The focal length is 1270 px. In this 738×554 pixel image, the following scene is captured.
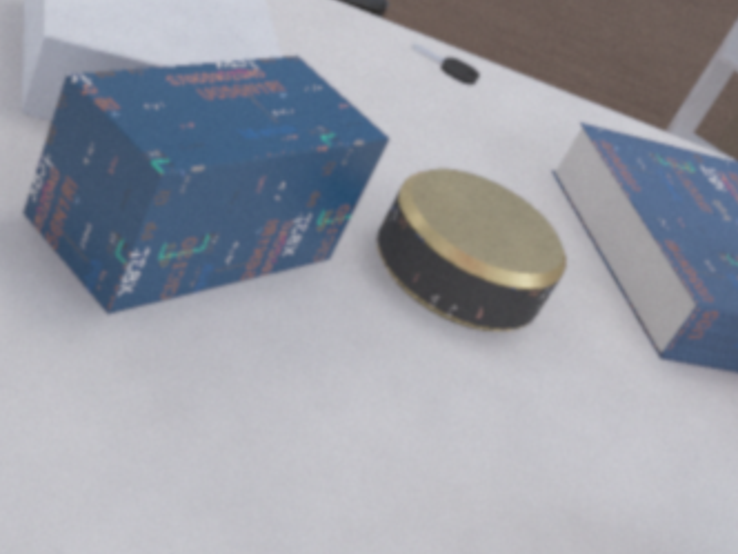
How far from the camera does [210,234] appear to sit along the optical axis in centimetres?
49.4

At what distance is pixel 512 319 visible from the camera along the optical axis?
0.578 meters

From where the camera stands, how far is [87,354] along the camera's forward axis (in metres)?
0.462

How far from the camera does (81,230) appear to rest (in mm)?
484

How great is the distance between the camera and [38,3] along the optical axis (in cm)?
58.7

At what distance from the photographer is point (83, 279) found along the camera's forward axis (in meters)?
0.489

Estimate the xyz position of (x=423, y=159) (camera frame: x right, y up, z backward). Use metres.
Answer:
(0.029, 0.064, -0.691)

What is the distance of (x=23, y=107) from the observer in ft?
1.850

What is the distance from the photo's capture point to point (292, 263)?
55.4 centimetres

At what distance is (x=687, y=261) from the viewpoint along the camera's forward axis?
2.103 ft

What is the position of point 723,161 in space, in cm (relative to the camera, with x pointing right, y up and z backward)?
(20.7, 6.8, -76.3)

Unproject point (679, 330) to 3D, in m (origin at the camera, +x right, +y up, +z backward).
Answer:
(0.147, -0.025, -0.618)
